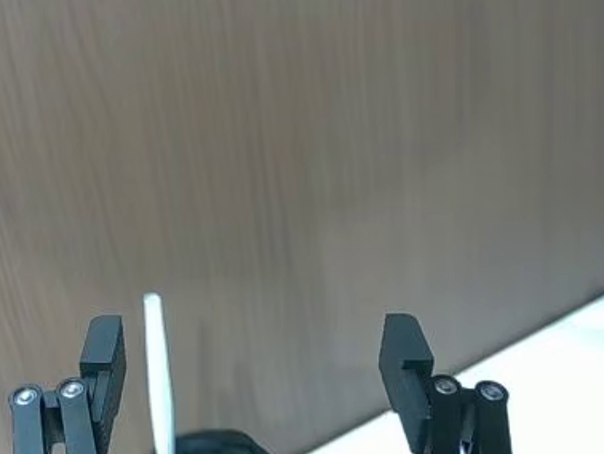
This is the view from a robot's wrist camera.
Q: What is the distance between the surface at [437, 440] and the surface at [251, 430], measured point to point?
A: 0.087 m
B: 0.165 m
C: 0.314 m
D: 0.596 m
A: C
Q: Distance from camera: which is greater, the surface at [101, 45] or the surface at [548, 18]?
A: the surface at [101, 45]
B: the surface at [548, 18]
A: B
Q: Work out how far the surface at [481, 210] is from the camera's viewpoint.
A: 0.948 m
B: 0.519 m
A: B
